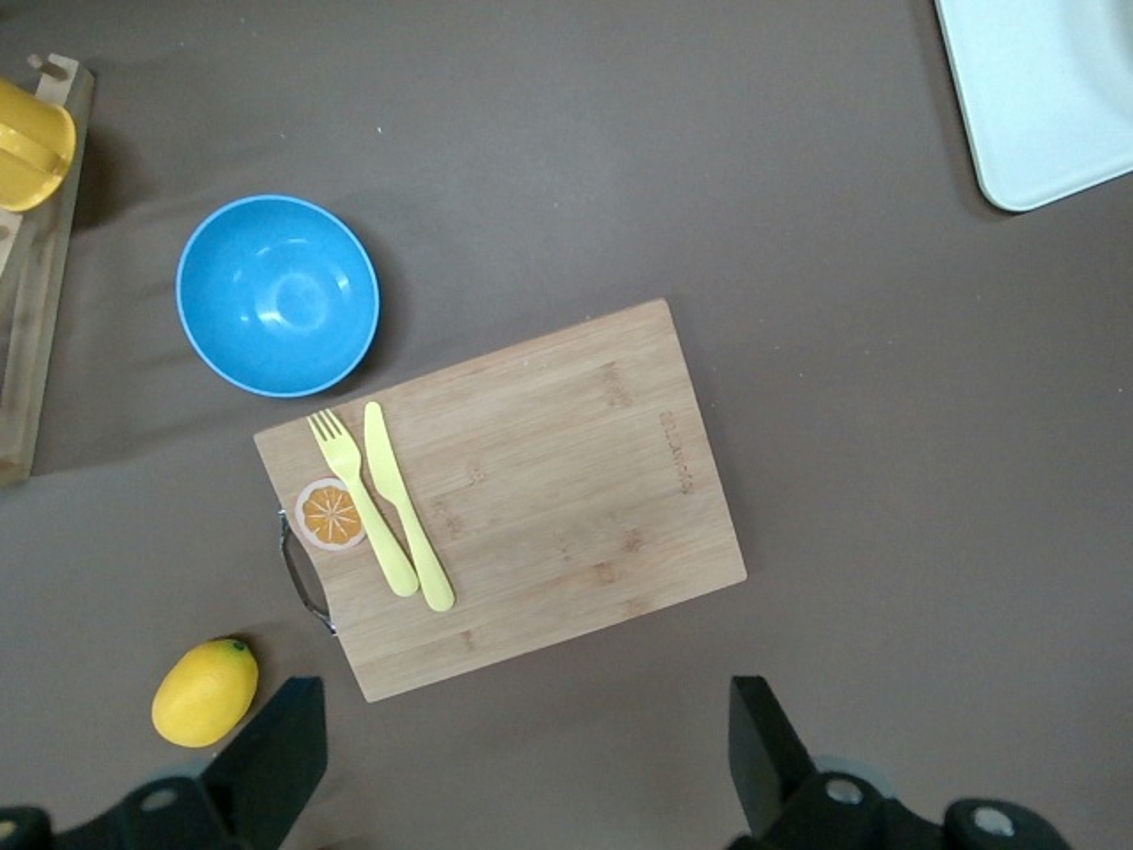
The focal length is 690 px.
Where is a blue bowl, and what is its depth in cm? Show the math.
Pixel: (277, 284)
Endpoints: (177, 295), (377, 295)
Span in pixels = 377 - 177 = 200 px
Real span ~ 13.2 cm
Depth = focal length * real span / span in pixels = 690 * 13.2 / 200 = 45.5 cm
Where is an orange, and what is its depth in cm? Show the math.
Pixel: (328, 521)
Endpoints: (310, 483), (343, 550)
Span in pixels = sqrt((343 - 310)**2 + (550 - 483)**2) = 75 px
Real span ~ 5.7 cm
Depth = focal length * real span / span in pixels = 690 * 5.7 / 75 = 52.4 cm
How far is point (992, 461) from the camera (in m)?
0.57
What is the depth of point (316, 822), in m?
0.59
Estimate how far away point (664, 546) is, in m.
0.55
